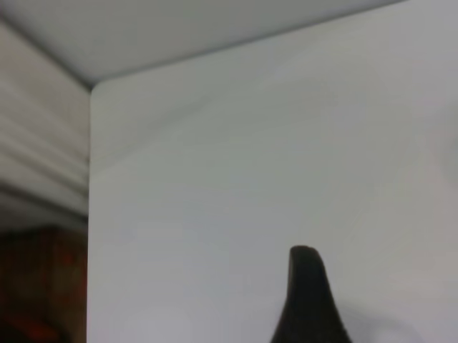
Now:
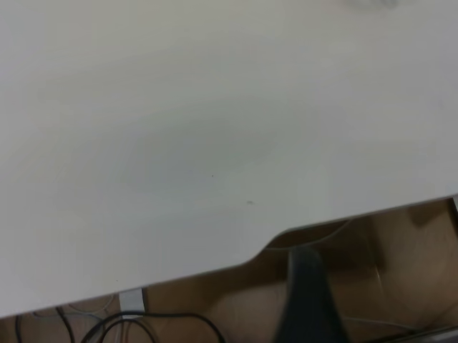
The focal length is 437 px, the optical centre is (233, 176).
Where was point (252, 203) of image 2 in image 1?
out of view
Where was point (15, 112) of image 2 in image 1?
[207, 292]
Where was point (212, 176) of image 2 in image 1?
out of view
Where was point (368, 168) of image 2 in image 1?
out of view
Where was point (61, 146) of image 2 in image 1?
[244, 328]
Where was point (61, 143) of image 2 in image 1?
[244, 326]
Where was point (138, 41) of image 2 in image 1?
[308, 229]
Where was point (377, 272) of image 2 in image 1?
out of view
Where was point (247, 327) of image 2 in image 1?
out of view
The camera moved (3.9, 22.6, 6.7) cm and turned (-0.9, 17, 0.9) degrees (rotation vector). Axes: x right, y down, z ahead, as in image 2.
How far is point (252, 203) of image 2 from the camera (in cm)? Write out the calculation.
In image 1: out of view, so can't triangulate
Depth by eye: about 47.3 cm
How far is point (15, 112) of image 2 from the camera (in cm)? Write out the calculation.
In image 1: (207, 292)
Lens distortion: small
Corrected for the turn = (207, 292) rotated by (0.9, -17, -0.9) degrees = (73, 293)
Parallax in y = 293 - 112 = 181 px
Pixels from centre = 293 - 176 = 117 px
Depth = (focal length * move down - pixels from centre * move ahead) / parallax = (437 * 22.6 - 117 * 6.7) / 181 = (9876.2 - 783.9) / 181 = 9092.3 / 181 = 50.2 cm
